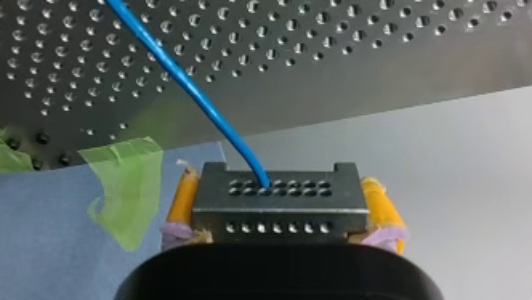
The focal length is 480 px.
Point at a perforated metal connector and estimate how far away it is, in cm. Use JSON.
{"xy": [311, 209], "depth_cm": 11.0}
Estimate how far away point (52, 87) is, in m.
0.365
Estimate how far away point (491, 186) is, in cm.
62.2
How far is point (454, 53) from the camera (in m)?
0.328
